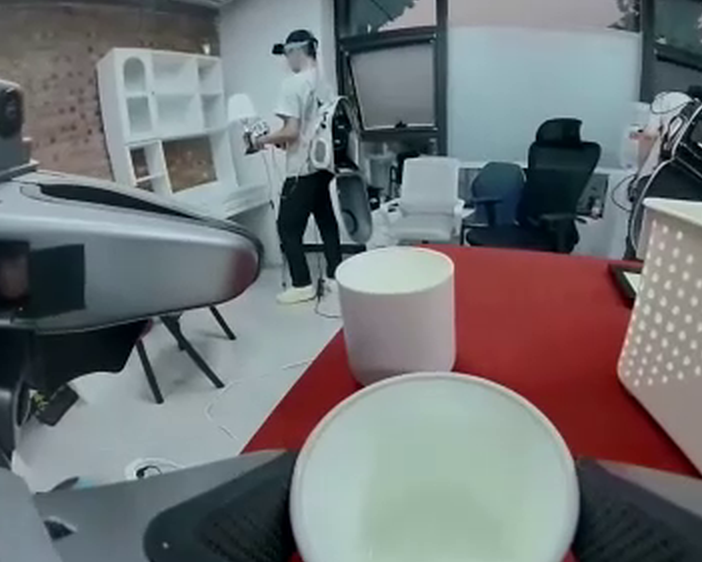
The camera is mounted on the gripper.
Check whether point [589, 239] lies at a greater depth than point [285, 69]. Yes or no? No
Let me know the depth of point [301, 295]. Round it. Approx. 7 feet
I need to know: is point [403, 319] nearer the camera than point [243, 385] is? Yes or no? Yes
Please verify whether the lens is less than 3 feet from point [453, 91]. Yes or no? No
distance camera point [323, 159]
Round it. Approx. 6 feet
